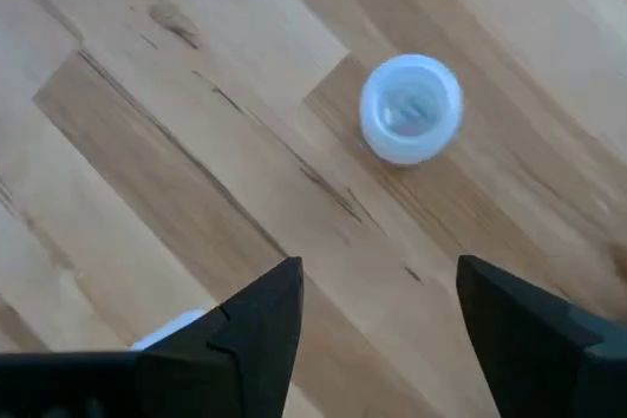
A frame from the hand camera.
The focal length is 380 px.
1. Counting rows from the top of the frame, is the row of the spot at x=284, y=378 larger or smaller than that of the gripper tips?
Larger.
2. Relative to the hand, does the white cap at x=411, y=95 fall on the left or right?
Right!
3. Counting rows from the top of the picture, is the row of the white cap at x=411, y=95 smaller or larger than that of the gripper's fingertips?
Smaller.
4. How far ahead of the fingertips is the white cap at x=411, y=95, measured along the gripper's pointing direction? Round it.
Approx. 0.08m.
